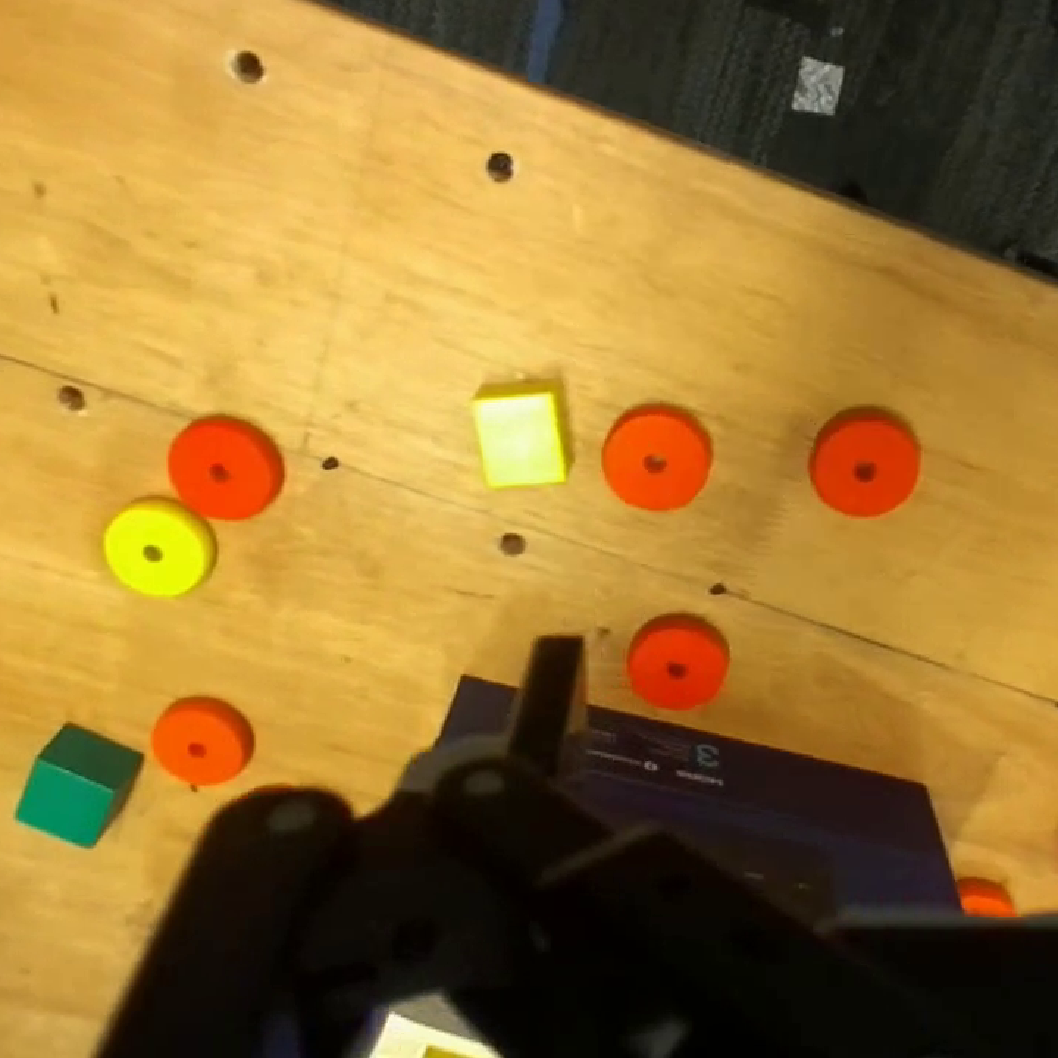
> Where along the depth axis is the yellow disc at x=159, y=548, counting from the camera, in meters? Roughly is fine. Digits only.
0.39
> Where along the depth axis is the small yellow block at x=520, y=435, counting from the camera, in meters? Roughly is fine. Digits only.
0.36
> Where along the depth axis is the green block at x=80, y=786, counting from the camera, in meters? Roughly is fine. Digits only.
0.41
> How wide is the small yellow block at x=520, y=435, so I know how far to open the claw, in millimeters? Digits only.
29
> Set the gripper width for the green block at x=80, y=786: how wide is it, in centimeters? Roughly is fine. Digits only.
4
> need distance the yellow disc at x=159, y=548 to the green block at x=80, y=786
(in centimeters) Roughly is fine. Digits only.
11
